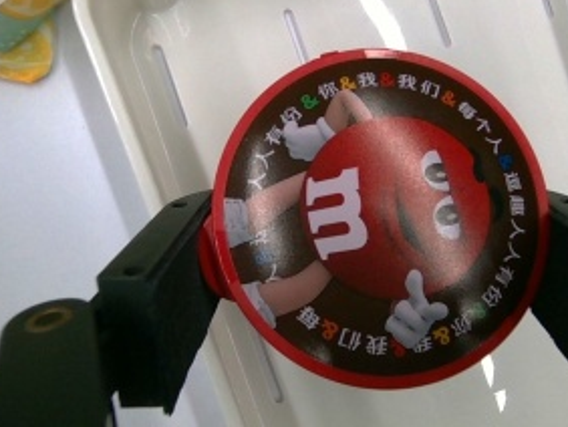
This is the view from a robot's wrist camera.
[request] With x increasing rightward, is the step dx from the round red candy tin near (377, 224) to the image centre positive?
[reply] no
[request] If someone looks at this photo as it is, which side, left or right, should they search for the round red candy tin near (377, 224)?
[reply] right
